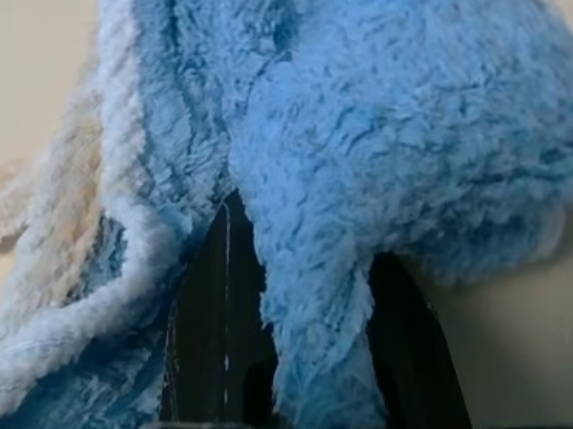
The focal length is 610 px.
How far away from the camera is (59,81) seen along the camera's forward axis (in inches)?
5.49

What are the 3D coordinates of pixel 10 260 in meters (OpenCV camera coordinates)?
(-0.060, 0.010, 0.130)

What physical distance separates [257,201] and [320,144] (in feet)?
0.043

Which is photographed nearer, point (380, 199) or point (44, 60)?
point (380, 199)

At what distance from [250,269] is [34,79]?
0.085 meters

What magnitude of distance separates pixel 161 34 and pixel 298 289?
0.190 feet

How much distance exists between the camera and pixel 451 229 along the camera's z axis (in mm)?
103

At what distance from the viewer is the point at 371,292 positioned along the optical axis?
9.3 cm

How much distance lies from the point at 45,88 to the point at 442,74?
3.70 inches

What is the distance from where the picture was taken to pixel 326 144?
91 millimetres

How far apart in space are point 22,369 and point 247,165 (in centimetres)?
4.7

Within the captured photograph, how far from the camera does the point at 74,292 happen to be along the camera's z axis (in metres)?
0.104

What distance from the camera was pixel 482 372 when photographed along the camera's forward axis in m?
0.126

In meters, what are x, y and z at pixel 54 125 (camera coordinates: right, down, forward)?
(-0.053, -0.020, 0.136)

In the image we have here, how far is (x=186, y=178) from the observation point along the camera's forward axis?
10.9 centimetres

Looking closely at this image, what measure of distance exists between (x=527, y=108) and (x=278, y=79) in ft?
0.127

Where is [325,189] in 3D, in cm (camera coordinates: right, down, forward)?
(0.5, -0.4, 8.9)

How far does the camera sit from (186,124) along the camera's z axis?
11.0 cm

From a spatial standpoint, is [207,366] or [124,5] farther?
[124,5]

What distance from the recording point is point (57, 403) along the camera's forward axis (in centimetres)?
9.8

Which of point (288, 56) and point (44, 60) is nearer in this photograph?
point (288, 56)
